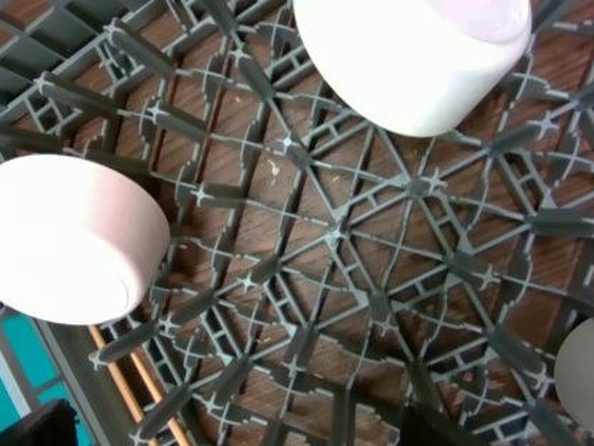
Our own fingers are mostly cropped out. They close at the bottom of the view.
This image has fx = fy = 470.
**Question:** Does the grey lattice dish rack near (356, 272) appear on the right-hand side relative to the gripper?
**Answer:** Yes

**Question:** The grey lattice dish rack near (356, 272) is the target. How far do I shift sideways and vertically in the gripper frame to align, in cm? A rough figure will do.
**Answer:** Right: 8 cm, down: 7 cm

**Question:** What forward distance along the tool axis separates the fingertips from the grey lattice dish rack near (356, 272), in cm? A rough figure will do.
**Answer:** 21 cm

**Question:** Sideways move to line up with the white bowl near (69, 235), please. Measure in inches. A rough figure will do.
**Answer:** Left: 3 in

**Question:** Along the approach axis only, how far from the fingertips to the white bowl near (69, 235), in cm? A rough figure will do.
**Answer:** 15 cm

